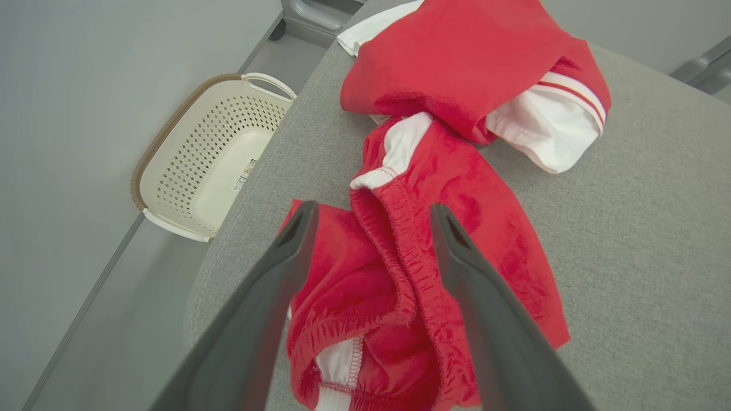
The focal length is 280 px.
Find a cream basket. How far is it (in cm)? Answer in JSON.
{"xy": [196, 163], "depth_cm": 53.6}
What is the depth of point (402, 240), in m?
0.15
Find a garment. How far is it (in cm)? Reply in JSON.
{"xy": [503, 46], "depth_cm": 20.1}
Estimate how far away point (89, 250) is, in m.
0.43
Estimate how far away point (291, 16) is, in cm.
67.3
